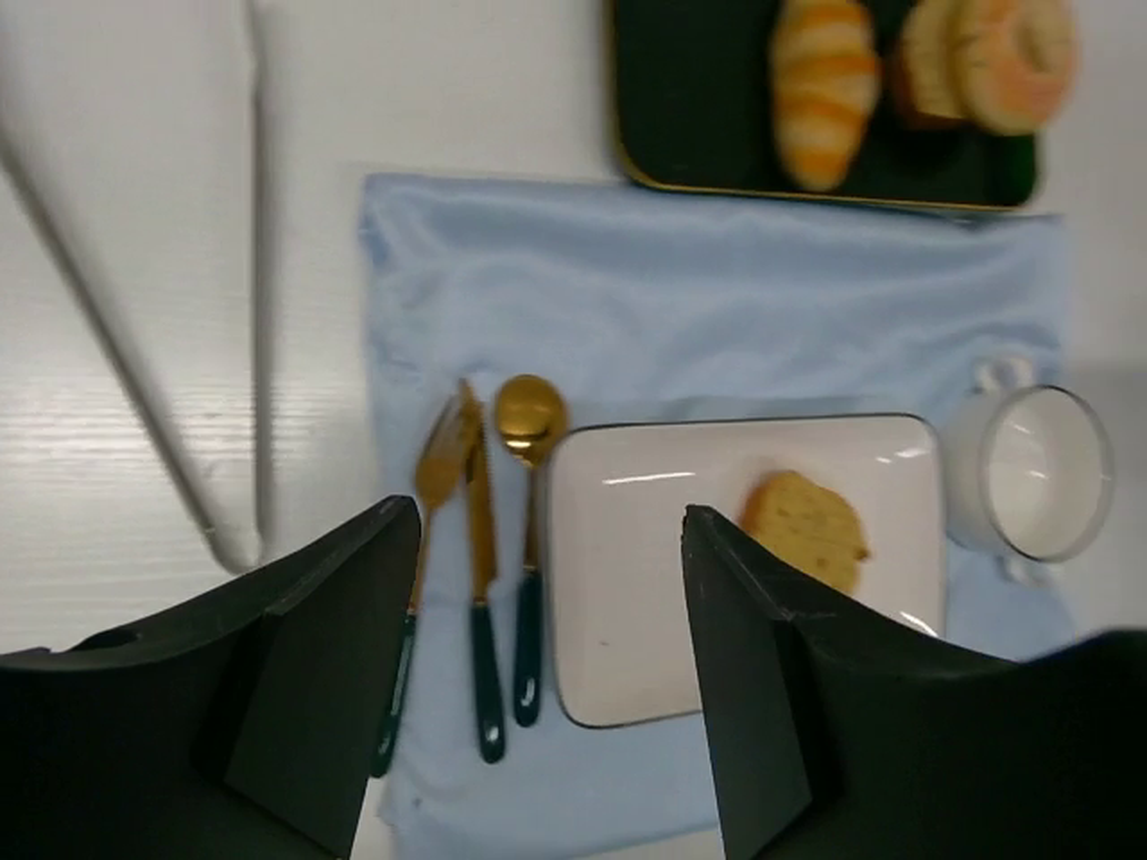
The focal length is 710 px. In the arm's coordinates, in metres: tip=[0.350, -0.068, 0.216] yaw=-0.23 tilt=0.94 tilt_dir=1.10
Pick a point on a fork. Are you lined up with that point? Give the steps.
Fork: pixel (439, 466)
Going straight down, the gripper lands at: (433, 475)
Gap right in the image ~ 0.003 m
Gap up in the image ~ 0.004 m
Image right, in the arm's axes = (cos(yaw), sin(yaw)) = (cos(-0.23), sin(-0.23)) = (0.974, -0.228)
Image up, in the arm's axes = (-sin(yaw), cos(yaw)) = (0.228, 0.974)
Move = gap right * image right + gap up * image up = 0.003 * (0.974, -0.228) + 0.004 * (0.228, 0.974) = (0.004, 0.003) m
New position = tip + move = (0.350, -0.068) + (0.004, 0.003) = (0.354, -0.065) m
Length of the move = sqrt(0.004**2 + 0.003**2) = 0.005 m
Lined up (within 0.02 m)? 0.005 < 0.02, so yes
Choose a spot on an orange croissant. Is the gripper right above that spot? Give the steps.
Orange croissant: pixel (827, 67)
Going straight down, the gripper lands at: (433, 475)
Gap right in the image ~ 0.213 m
Gap up in the image ~ 0.230 m
Image right, in the arm's axes = (cos(yaw), sin(yaw)) = (cos(-0.23), sin(-0.23)) = (0.974, -0.228)
Image up, in the arm's axes = (-sin(yaw), cos(yaw)) = (0.228, 0.974)
Move = gap right * image right + gap up * image up = 0.213 * (0.974, -0.228) + 0.230 * (0.228, 0.974) = (0.260, 0.175) m
New position = tip + move = (0.350, -0.068) + (0.260, 0.175) = (0.610, 0.107) m
Length of the move = sqrt(0.260**2 + 0.175**2) = 0.313 m
Lined up (within 0.02 m)? 0.313 >= 0.02, so no
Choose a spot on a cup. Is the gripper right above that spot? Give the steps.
Cup: pixel (1026, 448)
Going straight down, the gripper lands at: (433, 475)
Gap right in the image ~ 0.382 m
Gap up in the image ~ 0.015 m
Image right, in the arm's axes = (cos(yaw), sin(yaw)) = (cos(-0.23), sin(-0.23)) = (0.974, -0.228)
Image up, in the arm's axes = (-sin(yaw), cos(yaw)) = (0.228, 0.974)
Move = gap right * image right + gap up * image up = 0.382 * (0.974, -0.228) + 0.015 * (0.228, 0.974) = (0.375, -0.072) m
New position = tip + move = (0.350, -0.068) + (0.375, -0.072) = (0.725, -0.140) m
Length of the move = sqrt(0.375**2 + (-0.072)**2) = 0.382 m
Lined up (within 0.02 m)? 0.382 >= 0.02, so no
